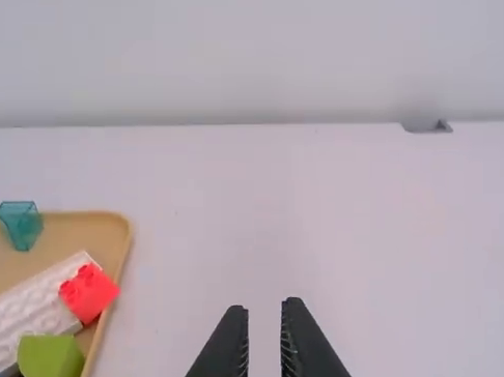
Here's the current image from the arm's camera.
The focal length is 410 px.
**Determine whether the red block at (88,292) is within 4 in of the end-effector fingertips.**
No

